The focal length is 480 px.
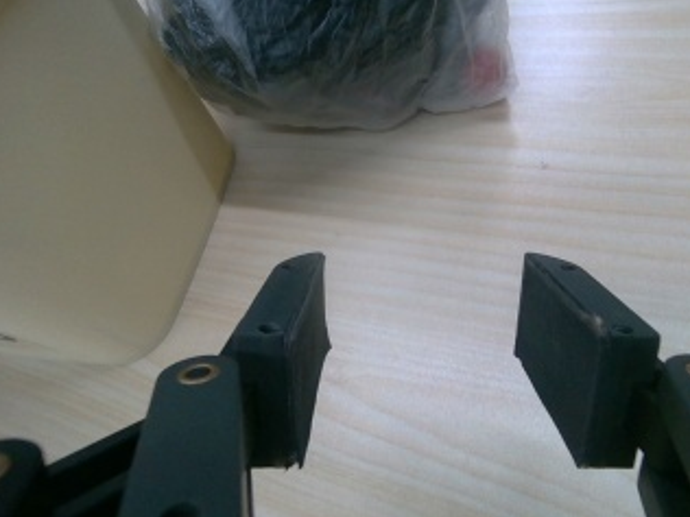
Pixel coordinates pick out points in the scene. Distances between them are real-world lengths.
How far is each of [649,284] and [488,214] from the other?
7.0 centimetres

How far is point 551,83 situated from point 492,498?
0.20 meters

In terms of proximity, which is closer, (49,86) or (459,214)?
(49,86)

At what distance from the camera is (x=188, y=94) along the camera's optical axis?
0.23m

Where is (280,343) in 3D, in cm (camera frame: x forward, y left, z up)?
(7.2, 1.0, -1.3)

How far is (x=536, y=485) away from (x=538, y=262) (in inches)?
3.96

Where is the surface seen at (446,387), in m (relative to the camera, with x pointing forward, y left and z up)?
(0.179, -0.039, -0.049)

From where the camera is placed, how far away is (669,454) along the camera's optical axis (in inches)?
2.45

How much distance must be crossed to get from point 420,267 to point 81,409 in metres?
0.17

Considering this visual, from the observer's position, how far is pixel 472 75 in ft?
0.71

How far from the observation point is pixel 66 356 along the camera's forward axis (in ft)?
0.71

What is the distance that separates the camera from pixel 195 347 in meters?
0.22

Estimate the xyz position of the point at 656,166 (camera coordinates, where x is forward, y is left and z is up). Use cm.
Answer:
(19.6, -13.5, 4.0)

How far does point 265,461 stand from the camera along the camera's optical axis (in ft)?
0.25

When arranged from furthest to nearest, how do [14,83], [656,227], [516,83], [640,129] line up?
[516,83] > [640,129] > [656,227] > [14,83]

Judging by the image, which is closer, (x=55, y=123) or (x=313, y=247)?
(x=55, y=123)

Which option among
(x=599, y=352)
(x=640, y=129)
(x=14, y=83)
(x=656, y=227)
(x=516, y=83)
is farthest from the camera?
(x=516, y=83)

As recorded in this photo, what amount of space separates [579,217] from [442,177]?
0.215 feet

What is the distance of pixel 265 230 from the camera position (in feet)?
0.80

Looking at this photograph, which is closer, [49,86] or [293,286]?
[293,286]

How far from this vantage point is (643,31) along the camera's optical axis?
235 mm

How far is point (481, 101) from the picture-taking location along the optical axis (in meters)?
0.23

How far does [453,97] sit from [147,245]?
0.16 meters
